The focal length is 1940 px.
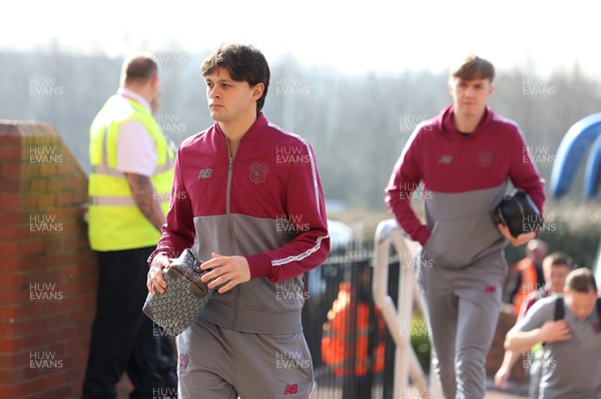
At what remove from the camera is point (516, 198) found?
1062 centimetres

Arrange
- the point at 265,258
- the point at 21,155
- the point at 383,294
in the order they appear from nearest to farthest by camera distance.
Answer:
the point at 265,258 < the point at 21,155 < the point at 383,294

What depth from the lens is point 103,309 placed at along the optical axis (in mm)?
11328

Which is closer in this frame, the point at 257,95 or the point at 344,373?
the point at 257,95

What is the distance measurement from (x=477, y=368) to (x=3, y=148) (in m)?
2.83

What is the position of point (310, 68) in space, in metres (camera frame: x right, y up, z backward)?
(0.22, 2.97, -44.03)

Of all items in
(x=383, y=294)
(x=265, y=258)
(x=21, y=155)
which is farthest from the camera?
(x=383, y=294)

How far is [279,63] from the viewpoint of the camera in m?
40.2

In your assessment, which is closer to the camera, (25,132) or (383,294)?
(25,132)

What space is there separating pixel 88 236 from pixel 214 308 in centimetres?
421

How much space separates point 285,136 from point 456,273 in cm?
340

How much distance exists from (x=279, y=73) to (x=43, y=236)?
1150 inches

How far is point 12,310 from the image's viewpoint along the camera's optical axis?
34.2ft

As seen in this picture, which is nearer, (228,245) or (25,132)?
(228,245)

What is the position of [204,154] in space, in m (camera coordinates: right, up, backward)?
(-0.38, 0.18, -7.78)

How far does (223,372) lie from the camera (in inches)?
294

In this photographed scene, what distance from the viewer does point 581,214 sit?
42437 mm

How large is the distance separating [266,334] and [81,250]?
13.9 feet

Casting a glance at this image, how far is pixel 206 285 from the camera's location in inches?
284

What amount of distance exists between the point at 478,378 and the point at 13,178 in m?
2.74

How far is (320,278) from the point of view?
15.9m

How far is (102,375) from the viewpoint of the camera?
438 inches

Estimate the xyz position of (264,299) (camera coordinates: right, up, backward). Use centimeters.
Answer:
(-14, -39, -758)
